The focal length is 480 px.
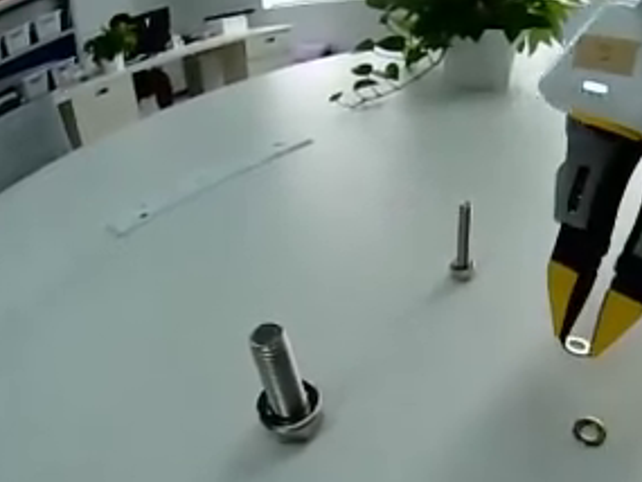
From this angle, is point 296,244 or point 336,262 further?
point 296,244

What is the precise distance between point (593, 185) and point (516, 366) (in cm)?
11.6

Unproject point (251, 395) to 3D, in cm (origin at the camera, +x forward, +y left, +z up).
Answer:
(26.9, 4.3, -8.8)

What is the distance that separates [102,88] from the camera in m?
2.05

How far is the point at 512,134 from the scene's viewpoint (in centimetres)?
63.2

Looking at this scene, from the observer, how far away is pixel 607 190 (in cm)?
21.4

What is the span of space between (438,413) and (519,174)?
1.165ft

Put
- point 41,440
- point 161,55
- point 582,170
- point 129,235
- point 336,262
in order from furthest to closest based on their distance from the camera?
point 161,55
point 129,235
point 336,262
point 41,440
point 582,170

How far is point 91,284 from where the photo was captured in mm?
423

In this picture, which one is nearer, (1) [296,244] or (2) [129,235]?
(1) [296,244]

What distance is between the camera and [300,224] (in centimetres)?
45.0

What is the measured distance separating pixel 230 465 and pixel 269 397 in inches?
1.73

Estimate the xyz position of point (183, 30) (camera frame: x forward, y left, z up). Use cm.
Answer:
(412.1, 136.7, 203.6)

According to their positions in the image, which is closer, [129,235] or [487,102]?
[129,235]

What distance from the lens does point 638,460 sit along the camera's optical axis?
0.18 m

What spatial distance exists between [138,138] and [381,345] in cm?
77.5

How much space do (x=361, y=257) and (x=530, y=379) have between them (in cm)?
17.4

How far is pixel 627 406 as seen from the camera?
8.43 inches

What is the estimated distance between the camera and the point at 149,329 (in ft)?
1.13

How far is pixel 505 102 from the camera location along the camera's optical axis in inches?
31.13

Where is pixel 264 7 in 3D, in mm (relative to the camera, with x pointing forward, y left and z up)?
(3492, 526, 1875)

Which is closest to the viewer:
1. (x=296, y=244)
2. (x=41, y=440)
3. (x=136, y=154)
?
(x=41, y=440)

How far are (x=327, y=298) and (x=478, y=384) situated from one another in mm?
129
